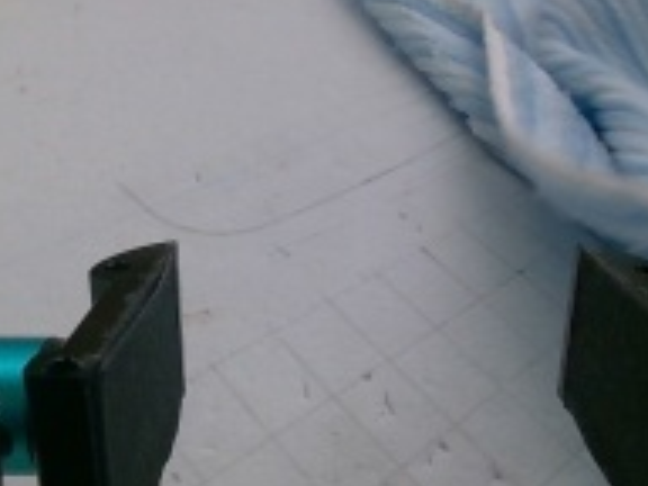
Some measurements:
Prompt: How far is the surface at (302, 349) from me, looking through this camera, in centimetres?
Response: About 18.8 cm.

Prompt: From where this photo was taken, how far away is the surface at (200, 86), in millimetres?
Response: Looks like 266 mm.

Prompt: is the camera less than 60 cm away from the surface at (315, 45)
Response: Yep

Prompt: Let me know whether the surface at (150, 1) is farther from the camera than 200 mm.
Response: Yep

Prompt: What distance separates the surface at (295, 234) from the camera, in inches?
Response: Looks like 8.6 in.

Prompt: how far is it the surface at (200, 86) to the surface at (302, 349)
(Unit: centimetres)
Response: About 12.1 cm.

